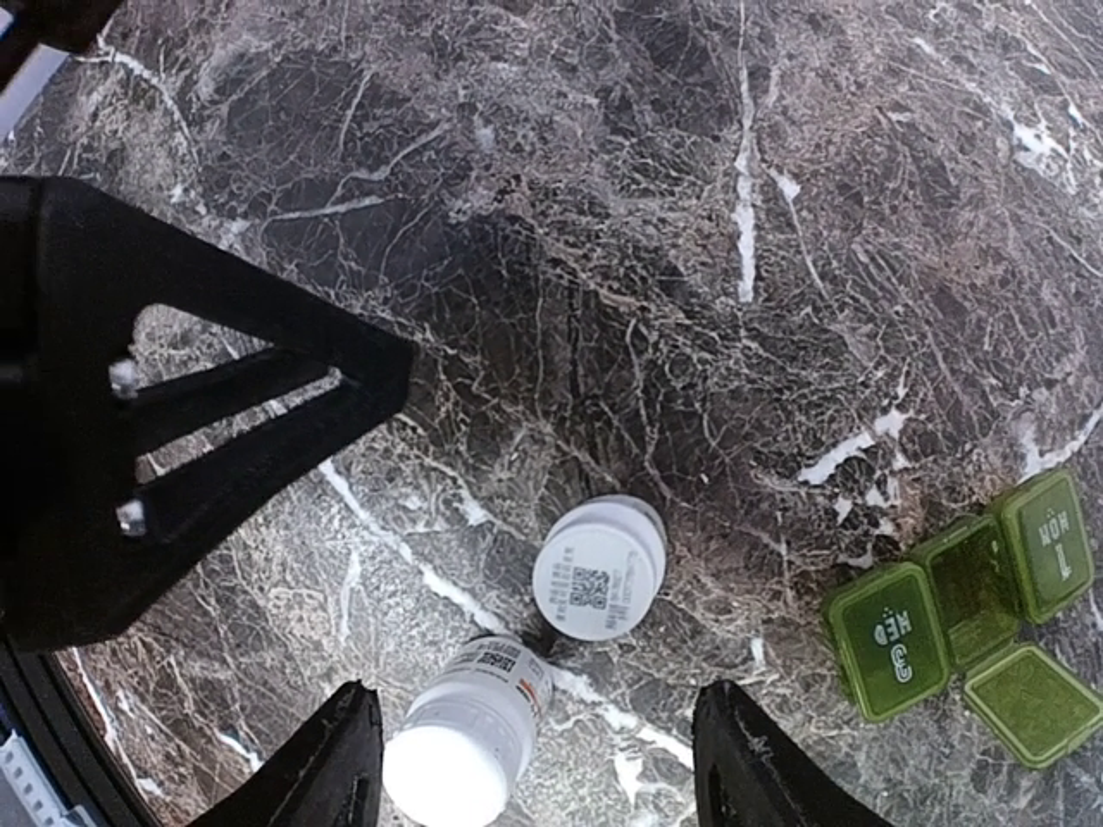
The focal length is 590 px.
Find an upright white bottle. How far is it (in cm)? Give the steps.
Position in the image: (598, 569)
Edges: (546, 539), (656, 594)
Size in pixels = sqrt((656 - 546)**2 + (594 - 539)**2) = 123 px
True size ~ 2.5 cm
Depth = focal length * true size / size in pixels = 590 * 2.5 / 123 = 12.0 cm
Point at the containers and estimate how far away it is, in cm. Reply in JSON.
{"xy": [967, 595], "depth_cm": 14.4}
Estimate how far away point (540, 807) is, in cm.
16.3
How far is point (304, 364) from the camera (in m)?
0.14
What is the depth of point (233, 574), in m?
0.18
